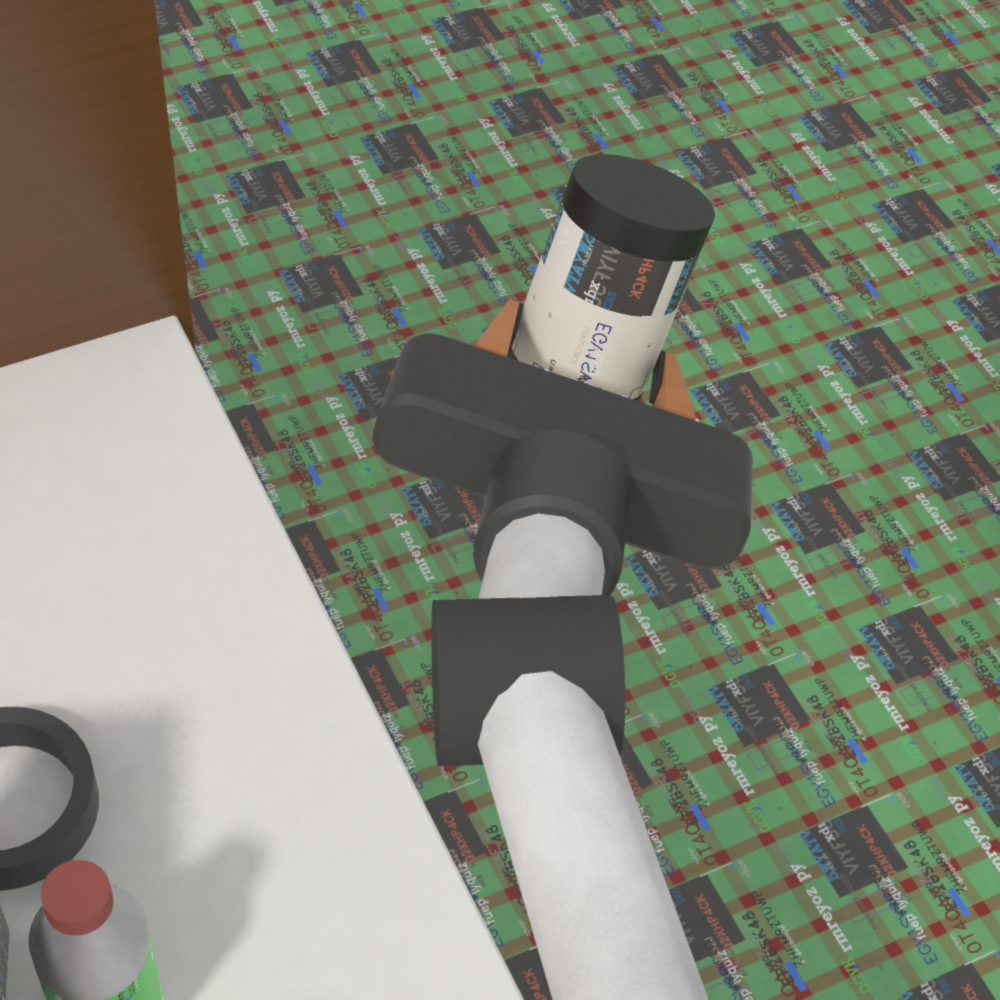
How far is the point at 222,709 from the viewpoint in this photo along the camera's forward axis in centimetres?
106.7

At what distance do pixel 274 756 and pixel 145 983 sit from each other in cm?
18.3

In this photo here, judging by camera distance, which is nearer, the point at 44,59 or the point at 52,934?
the point at 52,934

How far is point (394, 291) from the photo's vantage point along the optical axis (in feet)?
8.217

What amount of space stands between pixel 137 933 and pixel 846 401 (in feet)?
5.559

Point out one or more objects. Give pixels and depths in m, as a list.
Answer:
- bottle (613, 273): 0.802 m

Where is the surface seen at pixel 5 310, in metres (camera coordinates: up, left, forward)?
(0.116, 0.303, 1.180)

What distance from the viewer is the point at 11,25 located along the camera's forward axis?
1029 millimetres

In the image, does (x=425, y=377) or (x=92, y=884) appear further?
(x=92, y=884)

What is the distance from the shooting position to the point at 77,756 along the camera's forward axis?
1.016m

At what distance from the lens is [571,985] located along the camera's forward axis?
1.764ft

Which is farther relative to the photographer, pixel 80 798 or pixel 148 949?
pixel 80 798

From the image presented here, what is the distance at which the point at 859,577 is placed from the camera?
2.253 m

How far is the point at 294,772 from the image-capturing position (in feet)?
3.427

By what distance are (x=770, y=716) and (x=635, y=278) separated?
138.9 centimetres

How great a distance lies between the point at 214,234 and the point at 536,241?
429mm

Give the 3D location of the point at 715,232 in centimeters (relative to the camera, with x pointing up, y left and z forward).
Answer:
(36.2, -29.1, 259.9)

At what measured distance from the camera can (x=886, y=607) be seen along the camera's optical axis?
2228mm
